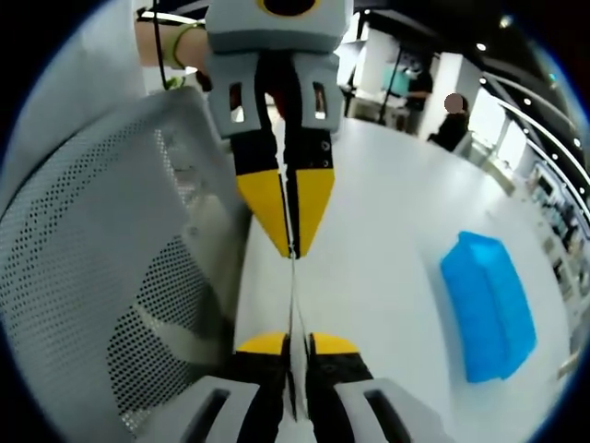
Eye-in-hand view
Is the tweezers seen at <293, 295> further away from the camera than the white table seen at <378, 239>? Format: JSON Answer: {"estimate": false}
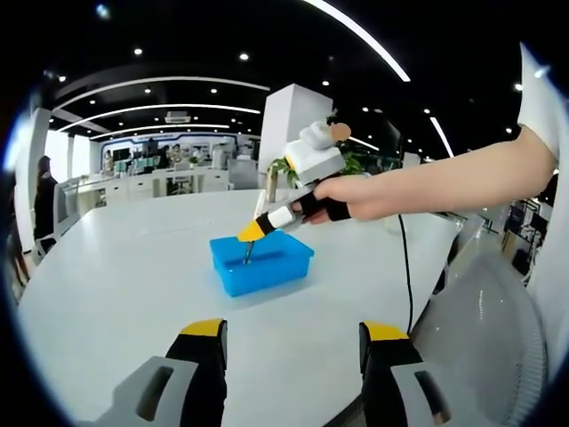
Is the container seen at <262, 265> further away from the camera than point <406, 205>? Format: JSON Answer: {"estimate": true}
